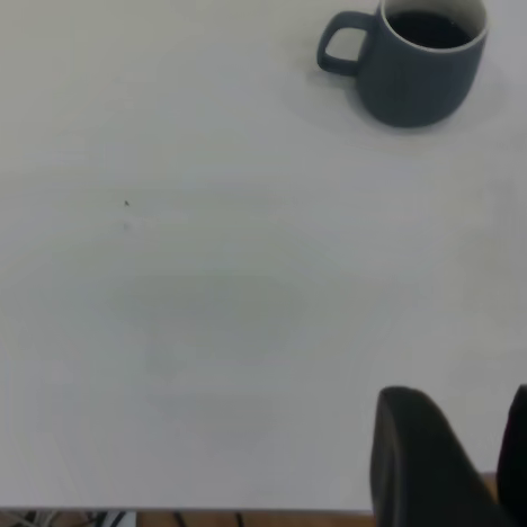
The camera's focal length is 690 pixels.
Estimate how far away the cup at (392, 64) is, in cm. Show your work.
True size ≈ 13.3 cm
Edges: (318, 64), (479, 64)
Size in the image = 479 - 318 = 161 px
Depth = focal length × true size / size in the image = 690 × 13.3 / 161 = 57.0 cm
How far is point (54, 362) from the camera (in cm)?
49.9
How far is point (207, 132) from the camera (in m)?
0.591
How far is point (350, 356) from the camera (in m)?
0.496
